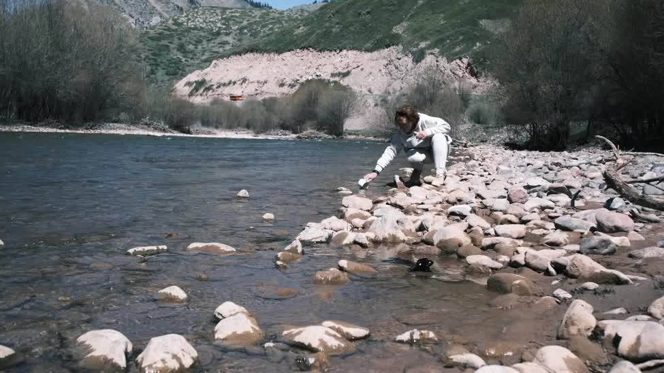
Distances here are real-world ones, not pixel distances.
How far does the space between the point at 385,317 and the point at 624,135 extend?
22293 mm

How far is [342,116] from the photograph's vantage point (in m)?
49.8

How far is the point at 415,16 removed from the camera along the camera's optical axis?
72606mm

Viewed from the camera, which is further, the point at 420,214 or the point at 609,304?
the point at 420,214

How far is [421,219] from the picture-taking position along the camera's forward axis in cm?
603

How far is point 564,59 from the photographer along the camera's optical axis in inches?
871

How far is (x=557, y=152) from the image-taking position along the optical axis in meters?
22.3

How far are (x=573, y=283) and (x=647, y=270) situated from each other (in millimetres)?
665

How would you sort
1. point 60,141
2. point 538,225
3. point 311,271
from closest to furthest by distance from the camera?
point 311,271, point 538,225, point 60,141

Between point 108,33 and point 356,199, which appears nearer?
point 356,199

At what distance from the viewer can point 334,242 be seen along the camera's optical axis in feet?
18.1

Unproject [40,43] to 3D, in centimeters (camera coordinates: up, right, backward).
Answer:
(967, -1968, -3397)

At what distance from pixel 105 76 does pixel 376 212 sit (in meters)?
37.1

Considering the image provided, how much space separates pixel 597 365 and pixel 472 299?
124 centimetres

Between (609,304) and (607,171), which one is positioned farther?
(607,171)

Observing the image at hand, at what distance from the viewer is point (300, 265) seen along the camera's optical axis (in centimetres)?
459

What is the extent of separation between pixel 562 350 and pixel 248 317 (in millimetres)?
1749

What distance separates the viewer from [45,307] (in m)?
3.28

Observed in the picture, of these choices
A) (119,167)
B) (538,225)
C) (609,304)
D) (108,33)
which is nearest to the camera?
(609,304)

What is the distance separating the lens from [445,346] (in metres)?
2.86

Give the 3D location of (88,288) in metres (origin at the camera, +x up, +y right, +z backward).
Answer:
(-0.76, -1.81, -3.73)

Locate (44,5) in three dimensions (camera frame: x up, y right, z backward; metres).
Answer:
(12.93, -20.49, -35.92)

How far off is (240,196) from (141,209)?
1920mm
